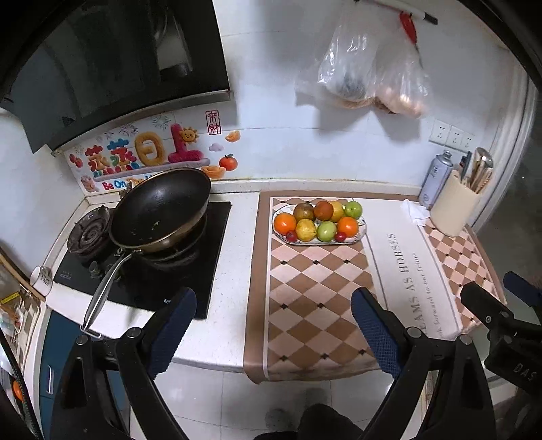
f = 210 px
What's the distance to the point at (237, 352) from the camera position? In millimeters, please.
Approximately 369 millimeters.
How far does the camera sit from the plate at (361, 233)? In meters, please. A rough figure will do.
Somewhere near 0.55 meters.
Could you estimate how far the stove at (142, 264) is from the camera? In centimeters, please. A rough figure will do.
The stove at (142, 264) sits about 51 centimeters away.
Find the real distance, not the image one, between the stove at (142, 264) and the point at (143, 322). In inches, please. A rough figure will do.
That's roughly 7 inches.
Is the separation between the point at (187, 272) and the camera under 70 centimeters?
Yes
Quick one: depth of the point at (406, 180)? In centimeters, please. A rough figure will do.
It's about 67 centimeters away.
